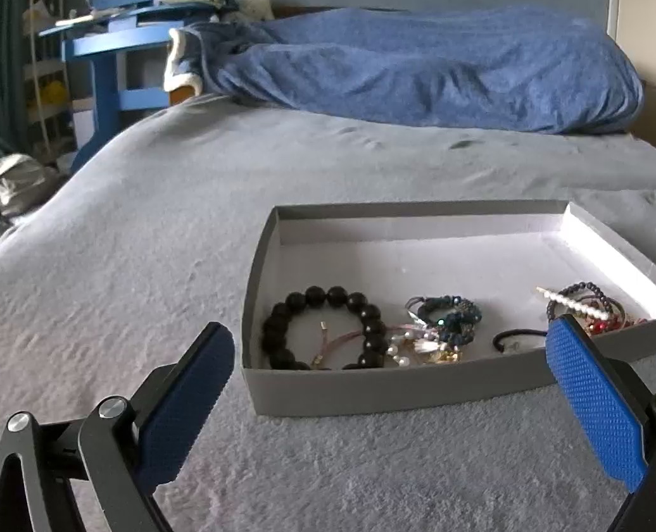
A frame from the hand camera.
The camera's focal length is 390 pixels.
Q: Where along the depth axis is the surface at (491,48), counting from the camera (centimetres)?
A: 94.6cm
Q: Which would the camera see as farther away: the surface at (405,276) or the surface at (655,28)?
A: The surface at (655,28)
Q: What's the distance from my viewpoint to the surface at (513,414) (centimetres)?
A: 18.1cm
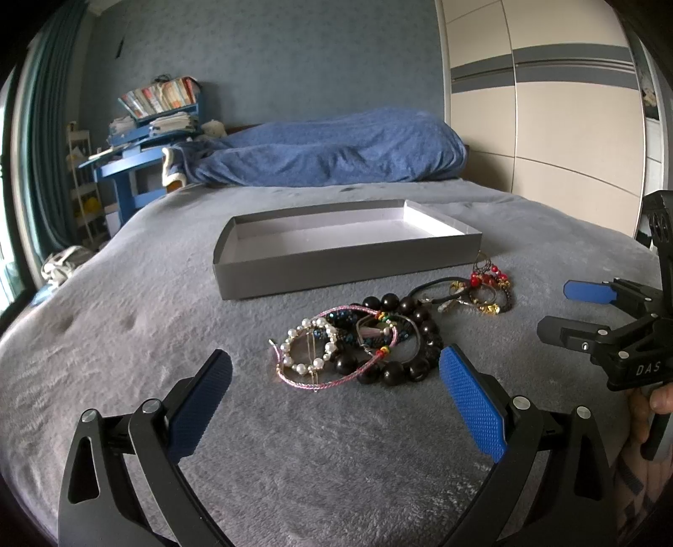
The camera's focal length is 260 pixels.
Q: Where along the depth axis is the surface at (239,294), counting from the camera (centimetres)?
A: 21.9cm
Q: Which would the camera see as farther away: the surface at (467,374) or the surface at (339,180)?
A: The surface at (339,180)
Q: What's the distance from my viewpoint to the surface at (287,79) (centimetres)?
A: 143.8cm
